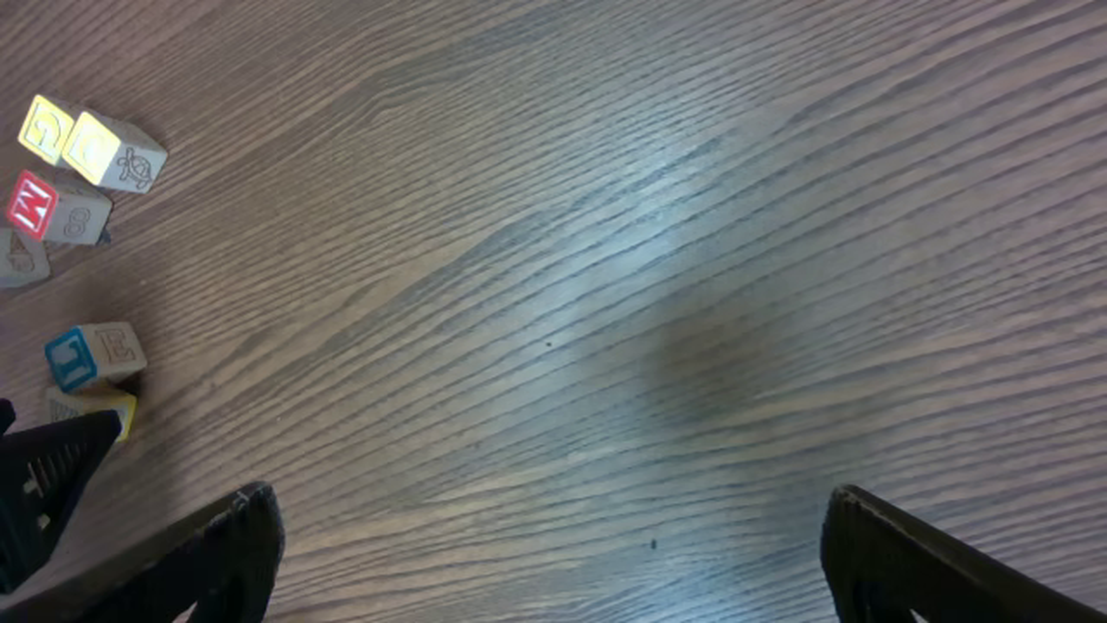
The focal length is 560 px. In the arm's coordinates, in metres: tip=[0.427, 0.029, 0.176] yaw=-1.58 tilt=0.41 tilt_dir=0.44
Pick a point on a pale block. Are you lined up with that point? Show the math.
Pale block: pixel (59, 210)
Going straight down, the gripper lands at: (621, 360)
Error right in the picture ~ -0.309 m
Error up in the picture ~ 0.076 m
Picture right, in the arm's axes = (cos(yaw), sin(yaw)) = (cos(-1.58), sin(-1.58)) = (-0.009, -1.000)
Picture up, in the arm's axes = (-sin(yaw), cos(yaw)) = (1.000, -0.009)
Move = error right * picture right + error up * picture up = -0.309 * (-0.009, -1.000) + 0.076 * (1.000, -0.009) = (0.079, 0.308) m
Target = tip + move = (0.427, 0.029) + (0.079, 0.308) = (0.506, 0.337) m
Length of the move = sqrt(0.079**2 + 0.308**2) = 0.318 m
Lined up (within 0.02 m)? 0.318 >= 0.02, so no
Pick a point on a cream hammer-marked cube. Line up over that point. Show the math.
Cream hammer-marked cube: pixel (101, 398)
Going straight down, the gripper lands at: (621, 360)
Error right in the picture ~ -0.295 m
Error up in the picture ~ -0.031 m
Picture right, in the arm's axes = (cos(yaw), sin(yaw)) = (cos(-1.58), sin(-1.58)) = (-0.009, -1.000)
Picture up, in the arm's axes = (-sin(yaw), cos(yaw)) = (1.000, -0.009)
Move = error right * picture right + error up * picture up = -0.295 * (-0.009, -1.000) + (-0.031) * (1.000, -0.009) = (-0.028, 0.295) m
Target = tip + move = (0.427, 0.029) + (-0.028, 0.295) = (0.399, 0.324) m
Length of the move = sqrt((-0.028)**2 + 0.295**2) = 0.296 m
Already lined up (within 0.02 m)? 0.296 >= 0.02, so no
